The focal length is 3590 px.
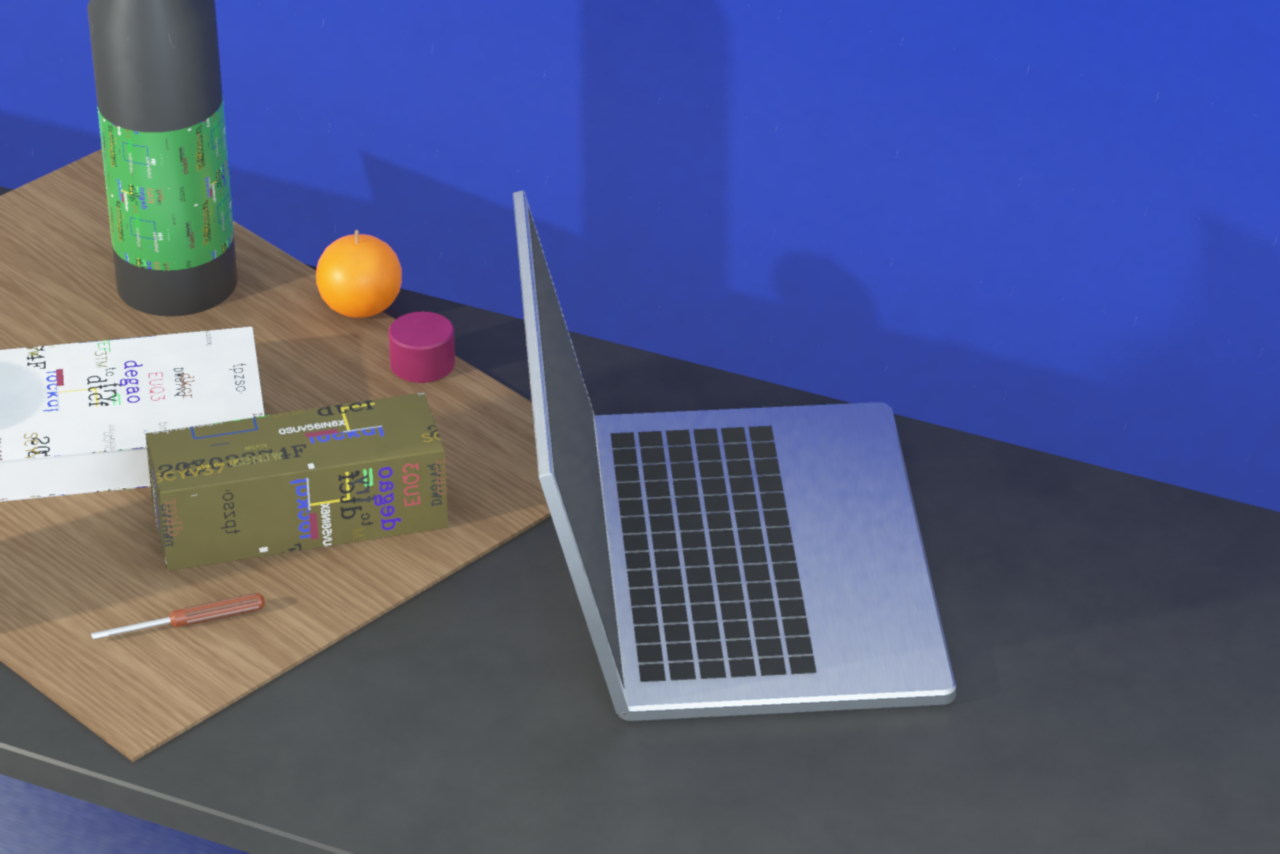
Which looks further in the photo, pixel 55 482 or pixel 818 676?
pixel 55 482

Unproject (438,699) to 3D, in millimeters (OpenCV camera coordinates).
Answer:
(-126, 171, 2253)

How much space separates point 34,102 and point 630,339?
568mm

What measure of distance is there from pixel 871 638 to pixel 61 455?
0.56 m

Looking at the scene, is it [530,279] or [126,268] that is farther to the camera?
[126,268]

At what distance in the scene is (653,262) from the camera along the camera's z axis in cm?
289.5

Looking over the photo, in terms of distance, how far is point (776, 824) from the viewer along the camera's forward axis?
2159mm

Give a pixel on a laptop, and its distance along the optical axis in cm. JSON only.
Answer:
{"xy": [732, 543], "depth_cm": 236.0}

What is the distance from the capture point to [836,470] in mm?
2426

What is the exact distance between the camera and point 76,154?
3095 millimetres

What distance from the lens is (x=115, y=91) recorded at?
98.01 inches

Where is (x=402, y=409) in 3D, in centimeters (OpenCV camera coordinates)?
(-15.8, -1.2, 238.8)

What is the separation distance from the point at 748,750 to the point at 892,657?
4.71 inches

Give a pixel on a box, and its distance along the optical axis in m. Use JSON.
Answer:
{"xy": [297, 480], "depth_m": 2.336}

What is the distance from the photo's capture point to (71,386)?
246.3cm

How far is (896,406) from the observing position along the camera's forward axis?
287.3cm

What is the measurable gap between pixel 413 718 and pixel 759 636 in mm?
227

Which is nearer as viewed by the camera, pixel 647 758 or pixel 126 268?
pixel 647 758

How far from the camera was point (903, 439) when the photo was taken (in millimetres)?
2475
